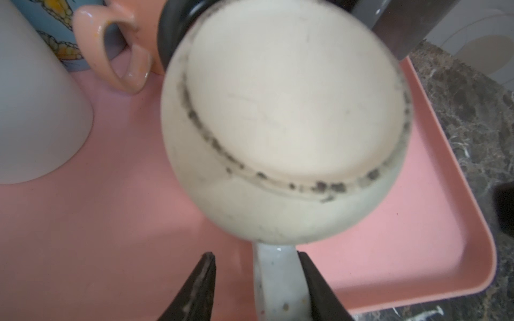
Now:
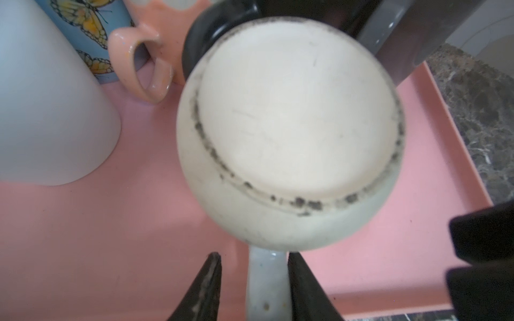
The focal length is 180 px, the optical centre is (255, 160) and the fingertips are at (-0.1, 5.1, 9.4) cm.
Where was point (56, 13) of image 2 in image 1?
out of view
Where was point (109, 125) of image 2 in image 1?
[77, 116]
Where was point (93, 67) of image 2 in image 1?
[59, 52]
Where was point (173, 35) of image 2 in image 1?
[149, 18]
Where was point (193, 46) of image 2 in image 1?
[169, 25]
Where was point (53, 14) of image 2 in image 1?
out of view
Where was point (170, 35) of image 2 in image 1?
[146, 18]
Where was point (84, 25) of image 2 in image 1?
[46, 2]
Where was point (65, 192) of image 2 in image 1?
[26, 192]
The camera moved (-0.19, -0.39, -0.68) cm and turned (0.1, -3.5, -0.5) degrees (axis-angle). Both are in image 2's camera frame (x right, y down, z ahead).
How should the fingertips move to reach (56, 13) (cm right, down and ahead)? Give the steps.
In image 1: out of view, so can't triangulate
Depth ≈ 11.2 cm
Right of the camera ≈ -12.4 cm
Down from the camera ≈ -8.6 cm
Offset = (right, down, depth) - fingertips = (-12.4, -8.6, 11.2) - (-0.1, 5.1, 9.4) = (-12.3, -13.7, 1.8) cm
Between the fingers? no
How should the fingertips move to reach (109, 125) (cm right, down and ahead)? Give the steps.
In image 1: (77, 116)
Lens distortion: small
Corrected for the turn = (77, 116) rotated by (-0.1, 3.5, 0.5) degrees = (98, 117)
Disparity in x = 98 - 109 = -11 px
Pixels from centre = 98 - 255 = -157 px
Depth = (focal length · move right - pixels from centre · move ahead) / disparity = (180 · (-0.19) - (-157) · (-0.68)) / (-11) = (-34.2 - 106.76) / (-11) = -140.96 / (-11) = 12.8 cm
Right of the camera = (x - centre x) · depth / focal length = (109 - 255) · 12.8 / 180 = -10.4 cm
Down from the camera = (y - centre y) · depth / focal length = (125 - 160) · 12.8 / 180 = -2.5 cm
Offset = (right, down, depth) - fingertips = (-10.4, -2.5, 12.8) - (-0.1, 5.1, 9.4) = (-10.3, -7.6, 3.4) cm
Between the fingers? no
